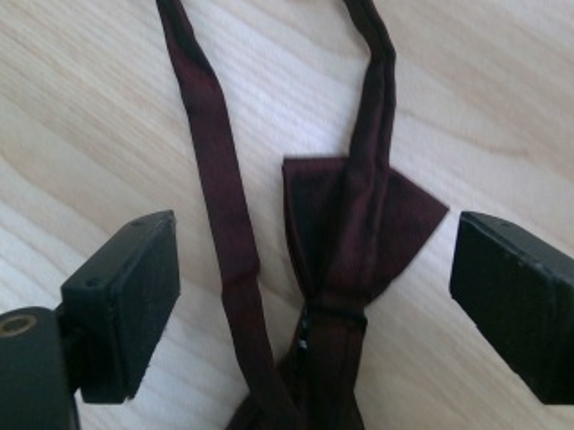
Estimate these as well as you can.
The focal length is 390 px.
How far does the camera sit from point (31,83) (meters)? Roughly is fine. Depth: 0.14 meters.
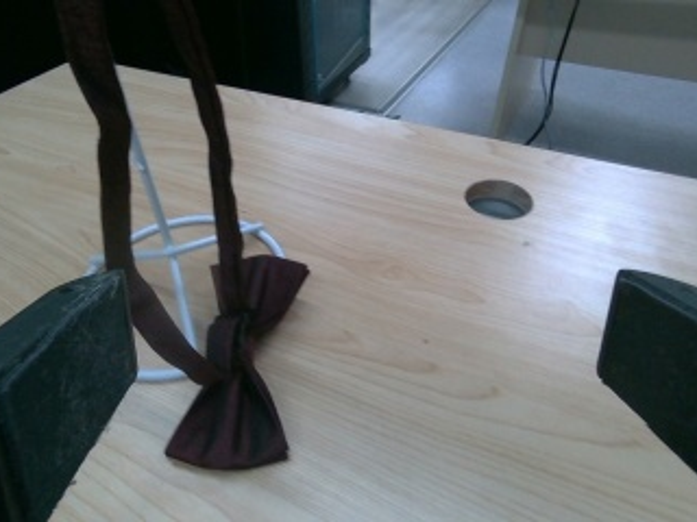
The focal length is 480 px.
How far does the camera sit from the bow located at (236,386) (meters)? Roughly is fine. Depth: 0.23 meters.
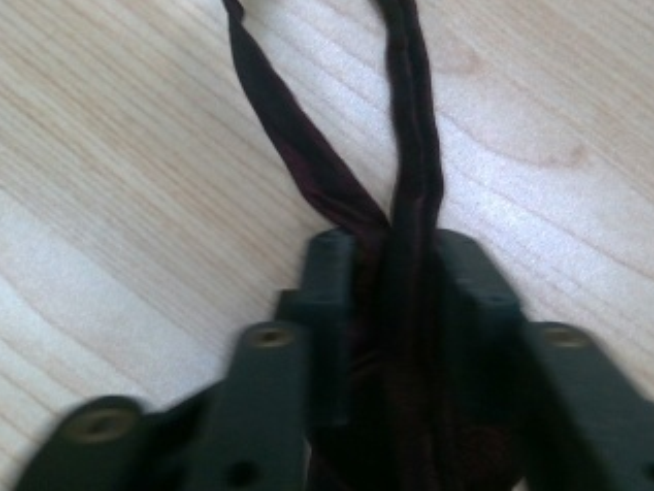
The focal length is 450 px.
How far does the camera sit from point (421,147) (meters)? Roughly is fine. Depth: 0.10 meters.
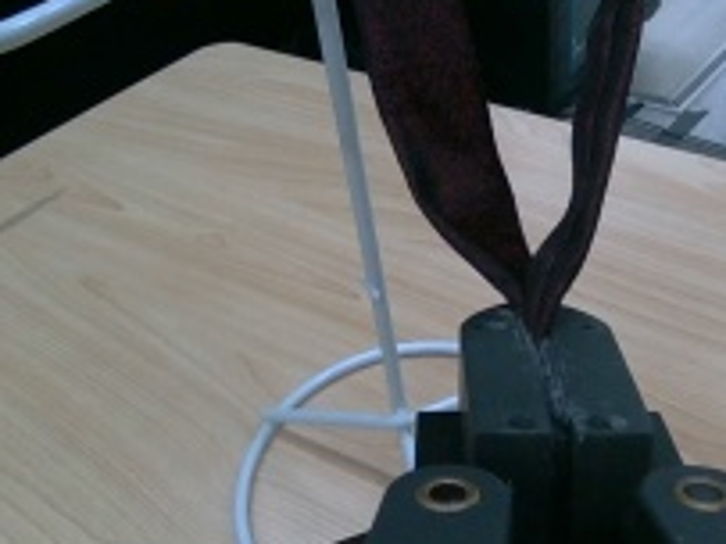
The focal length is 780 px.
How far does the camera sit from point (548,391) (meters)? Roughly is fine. Depth: 0.09 meters.
